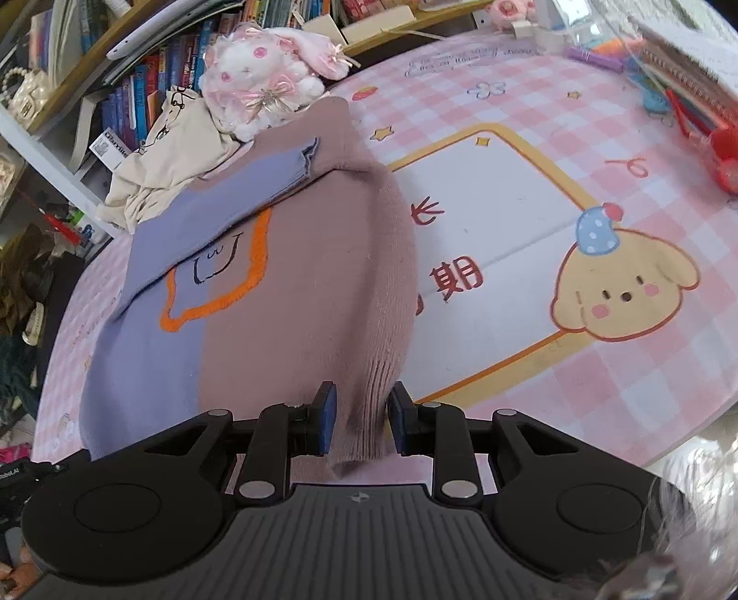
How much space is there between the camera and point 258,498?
0.05 m

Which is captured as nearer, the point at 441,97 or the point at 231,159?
the point at 441,97

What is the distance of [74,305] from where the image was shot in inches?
21.77

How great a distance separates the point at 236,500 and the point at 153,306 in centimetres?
34.5

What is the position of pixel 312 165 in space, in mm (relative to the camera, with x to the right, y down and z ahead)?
(-42, -135, 304)

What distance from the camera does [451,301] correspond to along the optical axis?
189mm

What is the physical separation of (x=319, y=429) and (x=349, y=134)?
30.0cm

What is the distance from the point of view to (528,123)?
0.24m

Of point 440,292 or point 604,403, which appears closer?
point 604,403

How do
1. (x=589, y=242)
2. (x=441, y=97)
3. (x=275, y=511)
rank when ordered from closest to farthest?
(x=275, y=511)
(x=589, y=242)
(x=441, y=97)

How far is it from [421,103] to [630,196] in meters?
0.24

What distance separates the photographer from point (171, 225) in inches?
15.38

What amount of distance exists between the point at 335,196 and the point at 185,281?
17.8 centimetres

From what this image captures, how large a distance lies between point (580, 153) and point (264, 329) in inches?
10.56

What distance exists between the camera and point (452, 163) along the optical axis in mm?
249

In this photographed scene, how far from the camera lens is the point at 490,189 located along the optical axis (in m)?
0.22

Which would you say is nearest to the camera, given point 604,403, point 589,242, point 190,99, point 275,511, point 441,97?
point 275,511

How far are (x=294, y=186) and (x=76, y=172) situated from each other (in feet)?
1.90

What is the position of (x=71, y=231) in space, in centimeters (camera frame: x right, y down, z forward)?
(-67.1, -18.2, 59.1)

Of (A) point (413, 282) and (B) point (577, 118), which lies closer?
(A) point (413, 282)

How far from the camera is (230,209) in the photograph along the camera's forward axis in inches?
13.29

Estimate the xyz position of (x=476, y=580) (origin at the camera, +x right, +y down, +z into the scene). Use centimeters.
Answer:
(1.7, 3.8, 3.5)

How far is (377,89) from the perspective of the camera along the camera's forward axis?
1.279 feet
